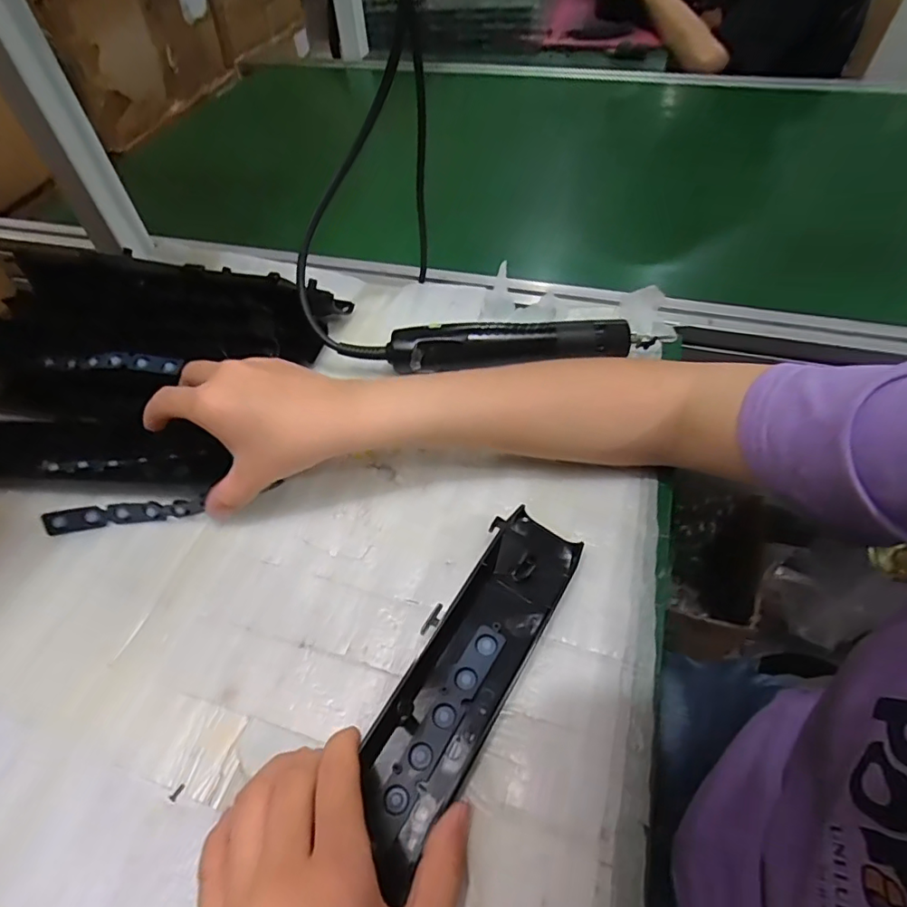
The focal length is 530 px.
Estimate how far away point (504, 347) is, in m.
0.43
